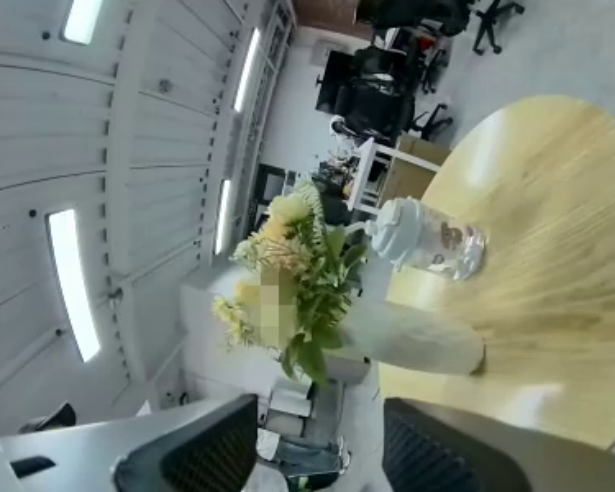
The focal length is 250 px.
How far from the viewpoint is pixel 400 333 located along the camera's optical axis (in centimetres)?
22.6

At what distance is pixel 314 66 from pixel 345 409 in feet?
18.732

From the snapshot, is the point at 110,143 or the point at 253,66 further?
the point at 253,66

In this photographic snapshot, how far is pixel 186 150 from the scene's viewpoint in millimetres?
3029

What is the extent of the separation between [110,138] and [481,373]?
2.656 meters

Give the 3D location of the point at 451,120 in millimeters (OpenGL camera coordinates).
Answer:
(1356, 1245, -2083)

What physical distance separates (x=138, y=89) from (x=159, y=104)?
0.595m

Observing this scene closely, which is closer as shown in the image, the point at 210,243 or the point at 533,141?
the point at 533,141

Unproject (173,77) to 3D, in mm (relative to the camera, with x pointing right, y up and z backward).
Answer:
(-1440, 1838, -2294)

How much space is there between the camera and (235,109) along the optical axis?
10.530ft

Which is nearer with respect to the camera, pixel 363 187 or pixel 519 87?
pixel 519 87

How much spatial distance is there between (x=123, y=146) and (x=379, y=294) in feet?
10.206

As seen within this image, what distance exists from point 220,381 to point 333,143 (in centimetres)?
484.9

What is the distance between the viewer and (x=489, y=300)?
25.4 cm

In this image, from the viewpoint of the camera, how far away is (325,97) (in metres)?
4.426

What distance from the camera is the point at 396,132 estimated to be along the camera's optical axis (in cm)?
244.8

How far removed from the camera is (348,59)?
4.172 meters

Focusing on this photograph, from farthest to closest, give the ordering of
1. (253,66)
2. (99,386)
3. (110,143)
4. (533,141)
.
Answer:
(253,66) > (99,386) > (110,143) > (533,141)

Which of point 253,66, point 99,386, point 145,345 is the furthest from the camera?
point 253,66

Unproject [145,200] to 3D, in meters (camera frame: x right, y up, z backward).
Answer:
(-1.792, 0.537, -2.508)

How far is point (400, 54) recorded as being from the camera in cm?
302.9

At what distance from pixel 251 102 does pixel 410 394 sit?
189.20 inches

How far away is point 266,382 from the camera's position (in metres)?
3.877
